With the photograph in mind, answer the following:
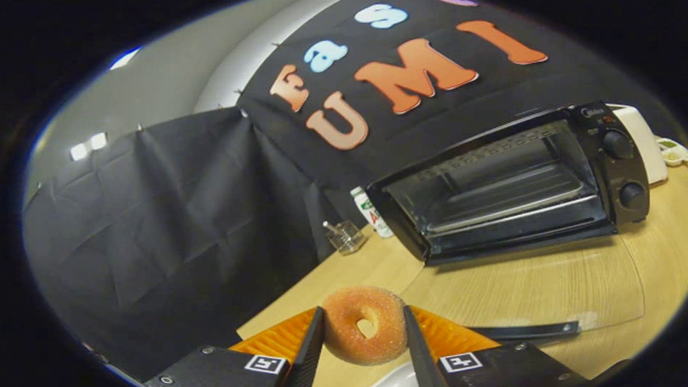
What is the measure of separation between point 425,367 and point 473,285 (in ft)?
0.93

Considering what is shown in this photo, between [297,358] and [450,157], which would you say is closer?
[297,358]

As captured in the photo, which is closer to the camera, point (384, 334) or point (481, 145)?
point (384, 334)

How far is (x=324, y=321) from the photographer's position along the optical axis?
0.414 feet

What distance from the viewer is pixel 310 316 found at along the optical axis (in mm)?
127

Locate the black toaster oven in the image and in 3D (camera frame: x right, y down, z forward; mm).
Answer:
(509, 183), at (329, -35, 379)

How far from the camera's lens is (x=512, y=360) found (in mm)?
45

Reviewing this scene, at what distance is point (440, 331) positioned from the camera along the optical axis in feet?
0.30

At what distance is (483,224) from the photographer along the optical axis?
33.1 centimetres

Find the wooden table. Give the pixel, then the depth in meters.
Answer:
(545, 284), 0.179 meters

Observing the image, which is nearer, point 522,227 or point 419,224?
point 522,227

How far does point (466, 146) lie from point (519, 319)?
0.839ft

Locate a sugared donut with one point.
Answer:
(365, 324)

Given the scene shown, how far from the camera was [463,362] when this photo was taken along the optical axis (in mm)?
55

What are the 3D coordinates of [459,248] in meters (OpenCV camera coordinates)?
(0.199, 0.105, 0.354)

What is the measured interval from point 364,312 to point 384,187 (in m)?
0.28

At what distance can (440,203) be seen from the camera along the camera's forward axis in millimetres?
488

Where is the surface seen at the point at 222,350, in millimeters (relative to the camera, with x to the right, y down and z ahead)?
(-56, 74, 66)

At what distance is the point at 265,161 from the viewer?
1.16 meters
